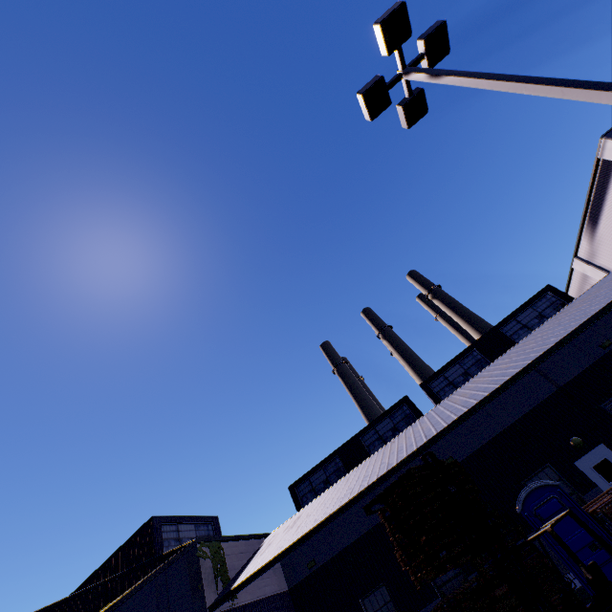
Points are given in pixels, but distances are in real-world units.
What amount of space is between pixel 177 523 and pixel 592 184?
90.0 feet

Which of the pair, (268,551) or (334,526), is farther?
(334,526)

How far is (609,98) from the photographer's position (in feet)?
13.7

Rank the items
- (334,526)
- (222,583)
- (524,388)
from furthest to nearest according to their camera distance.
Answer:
(334,526) → (524,388) → (222,583)

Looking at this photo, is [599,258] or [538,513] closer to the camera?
[538,513]

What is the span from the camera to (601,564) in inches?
324

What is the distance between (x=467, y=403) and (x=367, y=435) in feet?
35.1

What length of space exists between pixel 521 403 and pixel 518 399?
0.69ft

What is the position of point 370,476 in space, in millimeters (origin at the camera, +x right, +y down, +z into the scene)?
(2681, 7090, 12711)

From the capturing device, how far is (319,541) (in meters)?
16.8

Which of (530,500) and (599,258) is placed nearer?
(530,500)

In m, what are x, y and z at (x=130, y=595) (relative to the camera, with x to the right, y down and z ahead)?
(-5.95, 9.81, 10.38)

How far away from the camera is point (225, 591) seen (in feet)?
41.3

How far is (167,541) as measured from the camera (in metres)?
16.3

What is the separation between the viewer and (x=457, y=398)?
14805mm

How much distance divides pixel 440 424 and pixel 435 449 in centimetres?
514

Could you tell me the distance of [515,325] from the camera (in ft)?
66.5

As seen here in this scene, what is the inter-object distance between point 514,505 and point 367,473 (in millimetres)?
6772

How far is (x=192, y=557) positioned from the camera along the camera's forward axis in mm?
13438

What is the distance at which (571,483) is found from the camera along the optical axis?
520 inches

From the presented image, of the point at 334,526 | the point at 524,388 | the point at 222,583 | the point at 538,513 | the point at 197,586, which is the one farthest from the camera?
the point at 334,526

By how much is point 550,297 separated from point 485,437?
1101 centimetres

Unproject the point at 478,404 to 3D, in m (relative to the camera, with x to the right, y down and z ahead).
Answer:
(6.22, 3.57, 11.02)
